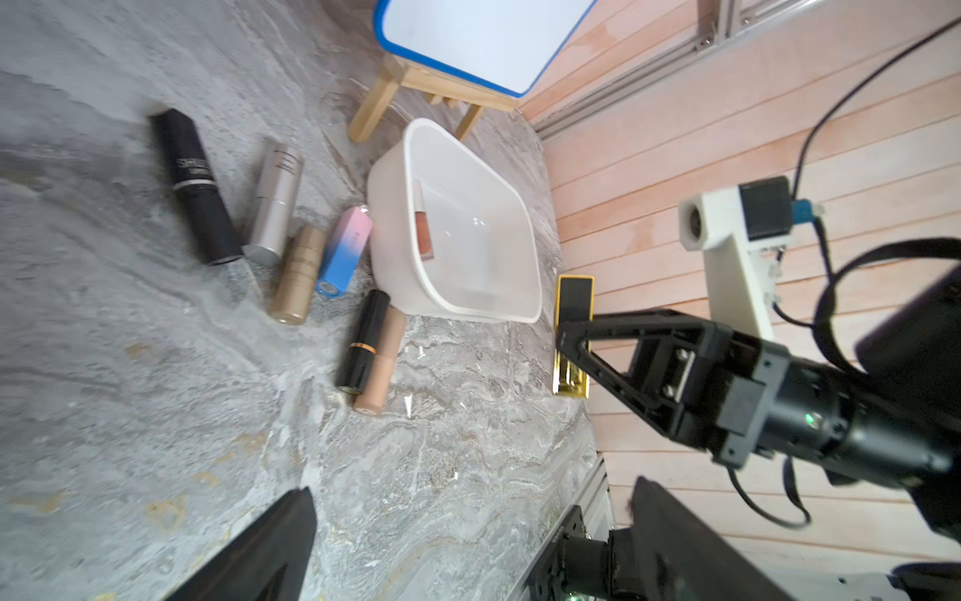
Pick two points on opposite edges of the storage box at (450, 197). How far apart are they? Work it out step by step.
True size ≈ 16.6 cm
Opposite edges: (447, 131), (458, 320)
Apparent size = √((458 - 447)² + (320 - 131)²) = 189 px
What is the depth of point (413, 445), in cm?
29.3
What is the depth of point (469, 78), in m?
0.329
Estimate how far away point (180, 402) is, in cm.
17.0
